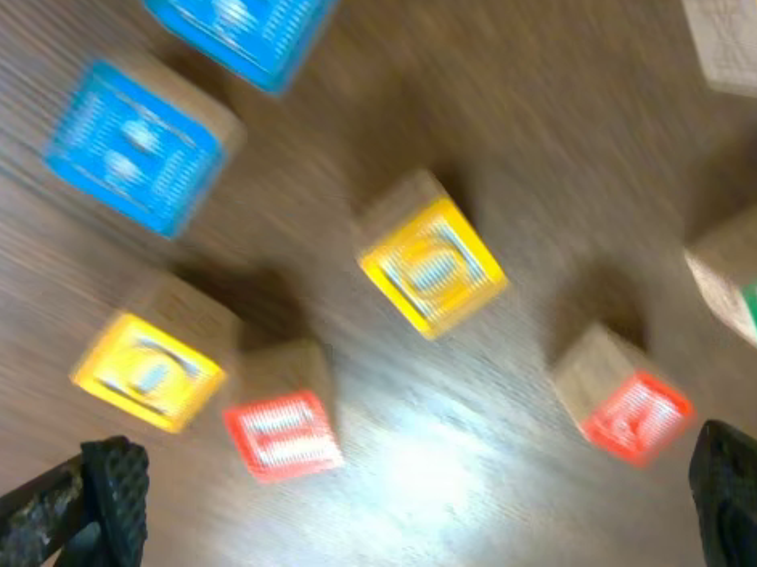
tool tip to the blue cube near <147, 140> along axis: 0.052 meters
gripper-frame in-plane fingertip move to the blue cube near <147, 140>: left by 0.059 meters; up by 0.048 meters
